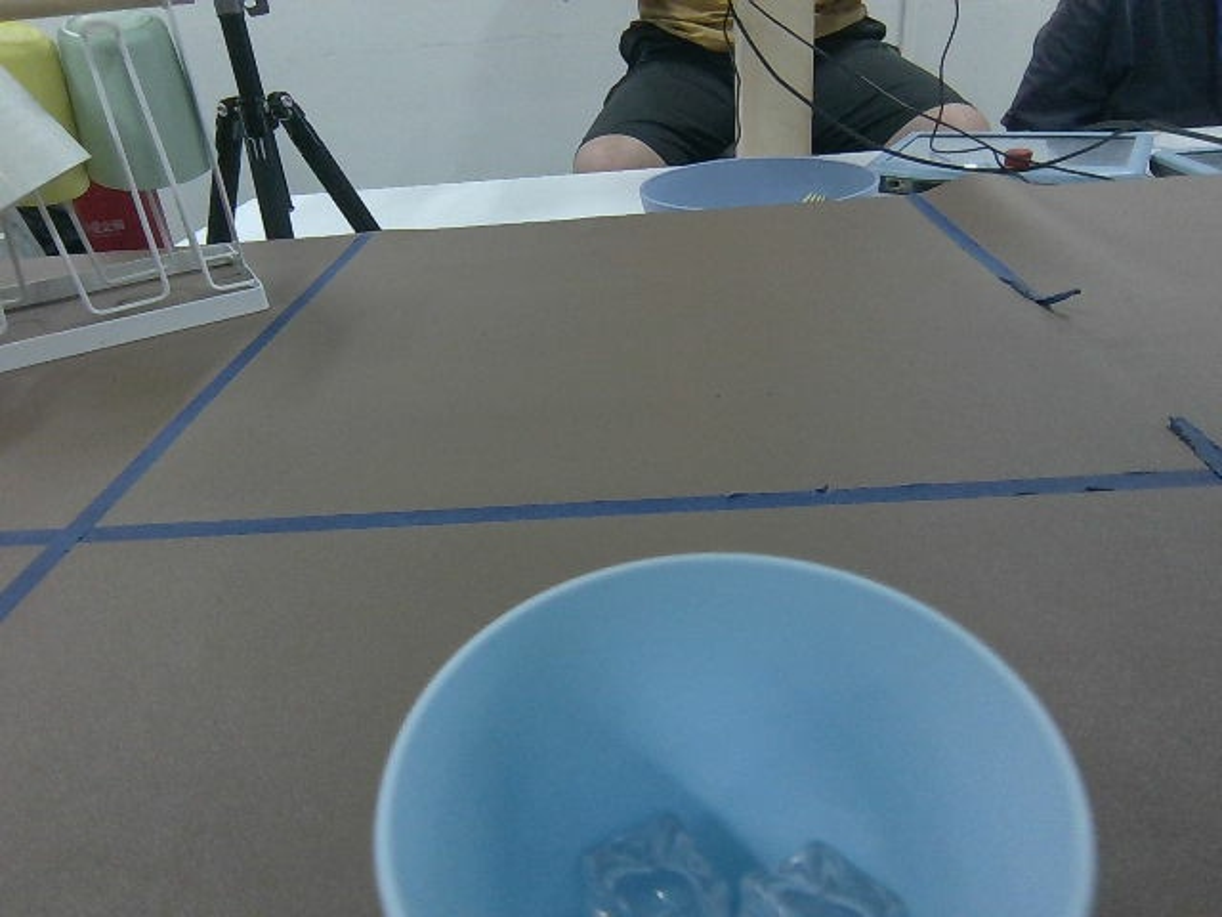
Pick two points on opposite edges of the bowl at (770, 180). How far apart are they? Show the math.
Real span: about 19.8 cm
Opposite edges: (640, 189), (874, 173)
Span in the image = sqrt((874 - 640)^2 + (189 - 173)^2) = 235 px
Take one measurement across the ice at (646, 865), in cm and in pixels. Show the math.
Real span: about 2.5 cm
Opposite edges: (583, 865), (707, 865)
Span in the image = 707 - 583 = 124 px
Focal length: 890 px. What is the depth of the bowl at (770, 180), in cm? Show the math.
Depth = focal length * real span / span in the image = 890 * 19.8 / 235 = 75.0 cm
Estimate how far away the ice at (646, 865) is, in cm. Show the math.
Depth = focal length * real span / span in the image = 890 * 2.5 / 124 = 17.9 cm
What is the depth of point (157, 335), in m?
0.503
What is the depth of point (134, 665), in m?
0.257
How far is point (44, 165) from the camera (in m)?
0.436
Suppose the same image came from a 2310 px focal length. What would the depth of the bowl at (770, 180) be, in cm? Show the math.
Depth = focal length * real span / span in the image = 2310 * 19.8 / 235 = 194.6 cm
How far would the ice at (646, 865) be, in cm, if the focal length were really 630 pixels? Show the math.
Depth = focal length * real span / span in the image = 630 * 2.5 / 124 = 12.7 cm
